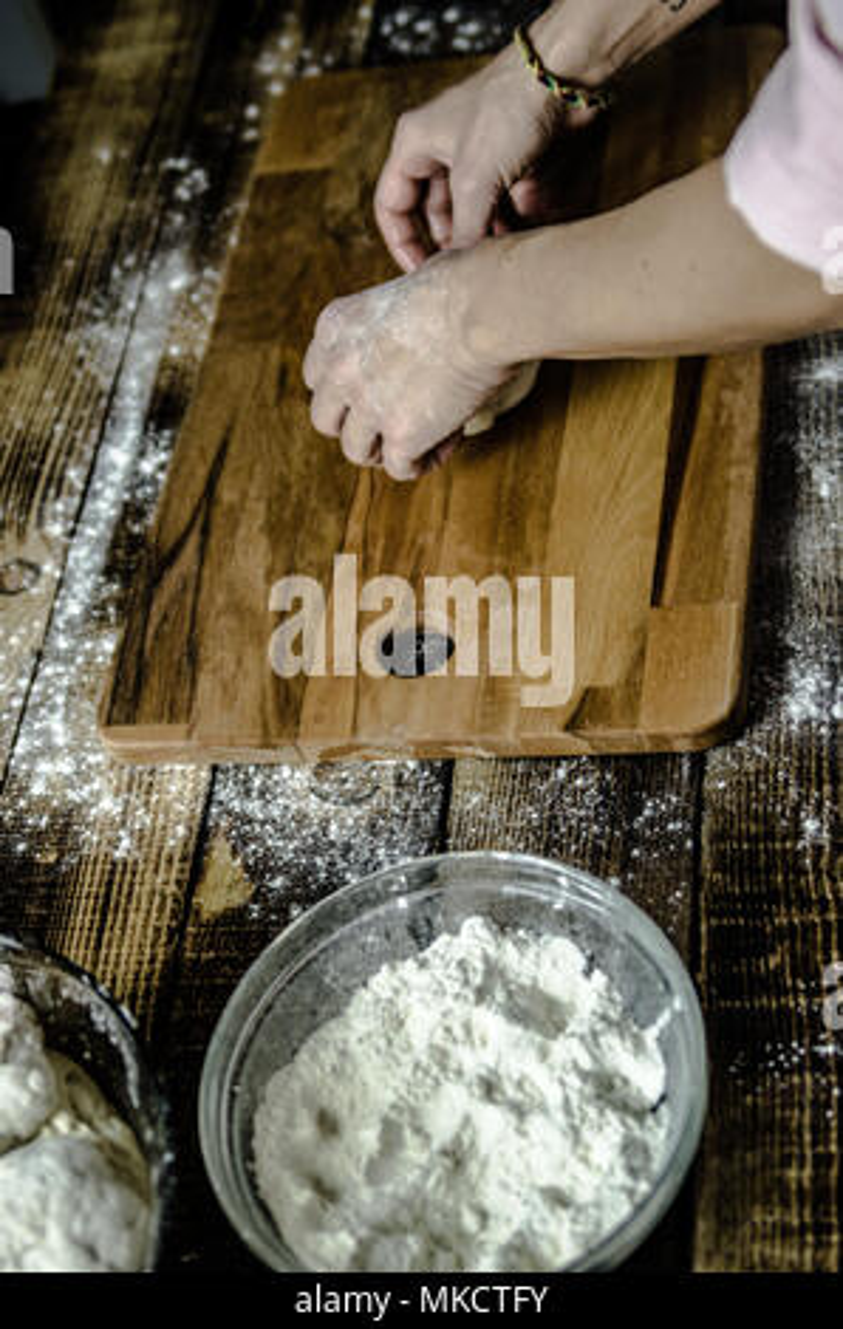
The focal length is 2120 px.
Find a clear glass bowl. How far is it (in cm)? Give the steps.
Location: (408, 931)
Opposite edges: (210, 1044), (685, 971)
Size in pixels = sqrt((685 - 210)^2 + (1044 - 971)^2) = 481 px
Actual size: about 19.5 cm
Depth = focal length * actual size / size in pixels = 2120 * 19.5 / 481 = 85.9 cm
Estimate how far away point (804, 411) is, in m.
1.024
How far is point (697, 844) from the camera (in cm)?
90.0
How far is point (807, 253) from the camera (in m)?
0.841
